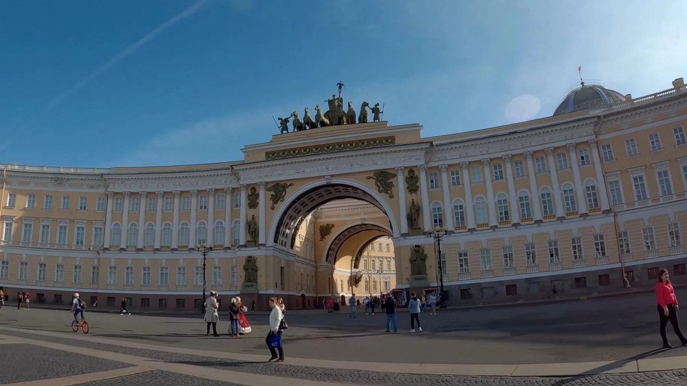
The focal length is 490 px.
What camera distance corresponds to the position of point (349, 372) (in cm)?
1185

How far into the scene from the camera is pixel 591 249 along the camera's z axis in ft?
144

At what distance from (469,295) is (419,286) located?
16.0 feet

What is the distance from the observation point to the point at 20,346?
640 inches

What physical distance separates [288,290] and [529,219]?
2778cm

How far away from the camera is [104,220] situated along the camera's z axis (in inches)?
2275

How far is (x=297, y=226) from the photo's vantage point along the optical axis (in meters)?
60.6

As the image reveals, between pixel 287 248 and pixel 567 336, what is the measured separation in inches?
1740

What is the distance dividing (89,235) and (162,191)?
970 centimetres

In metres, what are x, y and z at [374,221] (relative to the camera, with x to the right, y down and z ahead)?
(4.46, 4.08, 71.31)

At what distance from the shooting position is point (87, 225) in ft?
188

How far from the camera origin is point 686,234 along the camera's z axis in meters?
40.1

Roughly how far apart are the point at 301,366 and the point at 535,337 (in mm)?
8765

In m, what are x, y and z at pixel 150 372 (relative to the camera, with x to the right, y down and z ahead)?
(-4.65, 4.34, 11.83)

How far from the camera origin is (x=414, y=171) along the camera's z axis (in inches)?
1986

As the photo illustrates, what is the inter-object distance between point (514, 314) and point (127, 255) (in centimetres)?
4522

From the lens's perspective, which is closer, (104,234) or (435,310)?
(435,310)

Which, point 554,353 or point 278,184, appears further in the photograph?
point 278,184

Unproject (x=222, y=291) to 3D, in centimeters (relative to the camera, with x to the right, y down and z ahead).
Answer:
(-1333, 1091, 5394)

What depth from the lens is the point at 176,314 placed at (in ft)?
137

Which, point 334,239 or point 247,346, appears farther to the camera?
point 334,239

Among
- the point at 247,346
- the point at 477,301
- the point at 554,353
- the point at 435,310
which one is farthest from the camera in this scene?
the point at 477,301

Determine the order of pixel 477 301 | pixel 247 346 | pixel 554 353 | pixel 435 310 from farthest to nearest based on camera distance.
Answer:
pixel 477 301 > pixel 435 310 > pixel 247 346 > pixel 554 353
